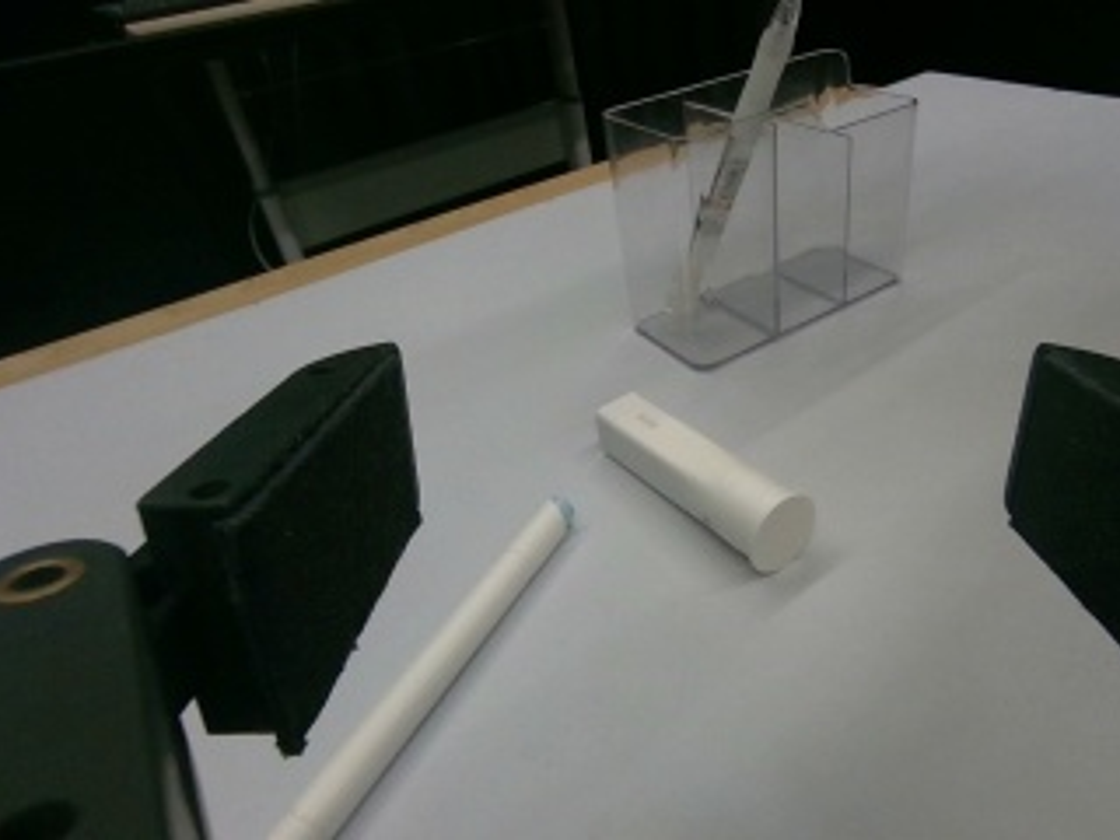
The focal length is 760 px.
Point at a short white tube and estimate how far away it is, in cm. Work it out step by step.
Pixel: (705, 481)
Edge pixels: (683, 510), (719, 450)
Size in pixels = √((719 - 683)² + (510 - 450)²) = 70 px
Real size ≈ 2.3 cm
Depth = focal length × real size / size in pixels = 760 × 2.3 / 70 = 25.0 cm
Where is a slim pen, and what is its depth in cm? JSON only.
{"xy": [726, 166], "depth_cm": 28.7}
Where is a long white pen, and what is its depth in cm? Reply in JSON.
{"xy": [442, 663], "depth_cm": 21.2}
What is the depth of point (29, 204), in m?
1.415
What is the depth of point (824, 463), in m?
0.276
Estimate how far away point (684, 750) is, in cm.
19.3
